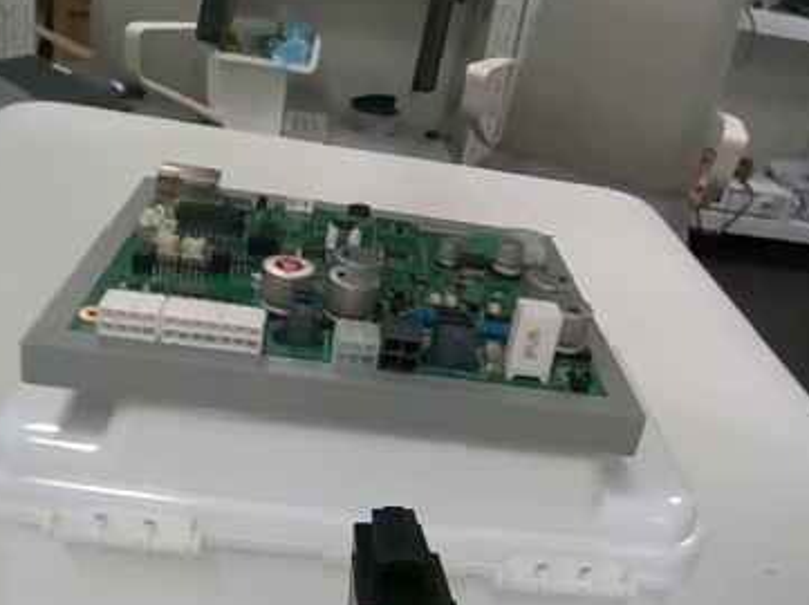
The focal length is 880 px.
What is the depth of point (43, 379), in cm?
26.8
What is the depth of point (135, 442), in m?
0.28
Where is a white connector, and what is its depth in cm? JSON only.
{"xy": [117, 310], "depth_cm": 27.1}
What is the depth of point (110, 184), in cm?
77.4
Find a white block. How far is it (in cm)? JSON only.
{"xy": [536, 330], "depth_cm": 28.3}
